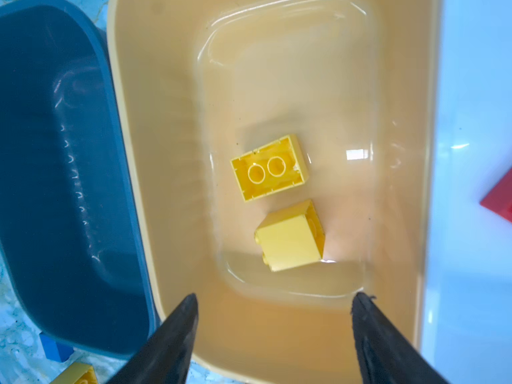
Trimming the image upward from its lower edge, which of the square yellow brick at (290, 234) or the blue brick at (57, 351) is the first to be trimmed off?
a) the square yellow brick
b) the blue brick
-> b
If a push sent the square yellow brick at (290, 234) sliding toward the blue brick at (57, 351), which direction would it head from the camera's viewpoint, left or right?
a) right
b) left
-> b
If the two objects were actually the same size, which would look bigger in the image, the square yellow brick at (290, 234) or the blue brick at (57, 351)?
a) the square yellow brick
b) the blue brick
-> a
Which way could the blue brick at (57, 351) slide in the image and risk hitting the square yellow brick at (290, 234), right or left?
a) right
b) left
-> a
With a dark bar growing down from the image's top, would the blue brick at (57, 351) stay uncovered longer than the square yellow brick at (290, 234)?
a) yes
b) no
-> a
